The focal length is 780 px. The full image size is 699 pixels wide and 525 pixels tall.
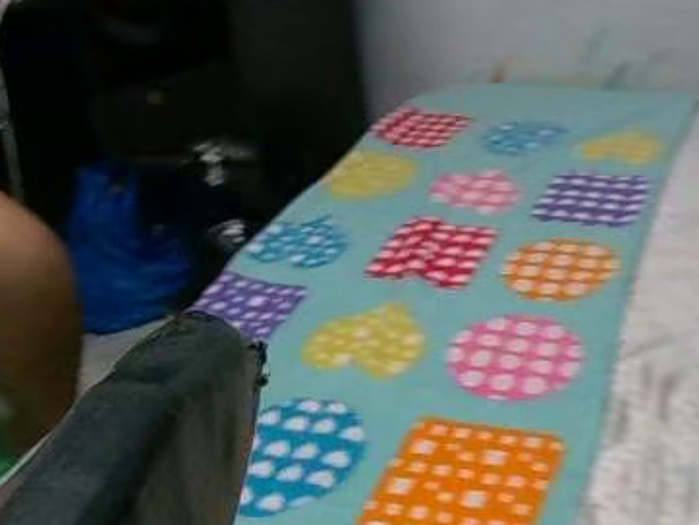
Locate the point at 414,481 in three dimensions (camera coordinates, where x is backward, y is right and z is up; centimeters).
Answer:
(-61.8, 5.2, -17.6)

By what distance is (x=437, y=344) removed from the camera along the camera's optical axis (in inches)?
30.37

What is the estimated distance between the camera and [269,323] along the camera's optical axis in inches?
33.65

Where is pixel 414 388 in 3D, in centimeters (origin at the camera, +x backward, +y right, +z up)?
(-71.9, 6.0, -11.7)

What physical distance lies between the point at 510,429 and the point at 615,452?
90 mm

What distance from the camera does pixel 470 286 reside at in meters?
0.850

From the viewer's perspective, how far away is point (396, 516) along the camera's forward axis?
0.591 meters

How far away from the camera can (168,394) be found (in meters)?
0.075

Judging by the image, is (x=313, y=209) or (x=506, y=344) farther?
(x=313, y=209)

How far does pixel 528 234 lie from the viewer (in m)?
0.923

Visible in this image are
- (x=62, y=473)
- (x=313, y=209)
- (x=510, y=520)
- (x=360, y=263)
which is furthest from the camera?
(x=313, y=209)

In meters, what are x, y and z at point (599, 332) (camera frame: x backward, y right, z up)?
(-0.743, 0.244, -0.069)

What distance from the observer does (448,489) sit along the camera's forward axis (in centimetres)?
60.5

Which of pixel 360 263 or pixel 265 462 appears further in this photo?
pixel 360 263

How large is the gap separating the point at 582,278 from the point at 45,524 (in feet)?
2.671

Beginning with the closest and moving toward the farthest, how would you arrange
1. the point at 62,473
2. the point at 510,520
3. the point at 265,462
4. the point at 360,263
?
1. the point at 62,473
2. the point at 510,520
3. the point at 265,462
4. the point at 360,263

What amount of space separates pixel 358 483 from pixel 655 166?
2.125ft

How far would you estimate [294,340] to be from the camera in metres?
0.819

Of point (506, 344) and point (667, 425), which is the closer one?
point (667, 425)

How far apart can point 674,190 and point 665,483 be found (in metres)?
0.521

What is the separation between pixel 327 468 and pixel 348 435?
41mm

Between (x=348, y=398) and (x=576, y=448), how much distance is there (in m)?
0.216

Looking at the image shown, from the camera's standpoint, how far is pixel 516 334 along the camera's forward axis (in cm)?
76.2
